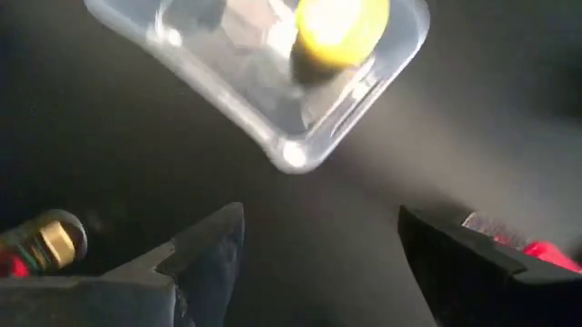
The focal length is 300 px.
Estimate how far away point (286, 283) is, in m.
0.312
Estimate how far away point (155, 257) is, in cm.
6.6
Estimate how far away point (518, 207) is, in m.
0.305
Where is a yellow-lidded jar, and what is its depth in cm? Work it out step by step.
Location: (340, 24)
Endpoints: (298, 34), (382, 34)
Apparent span = 382 - 298 = 84 px
Physical span ~ 4.8 cm
Depth = focal length * physical span / apparent span = 300 * 4.8 / 84 = 17.1 cm
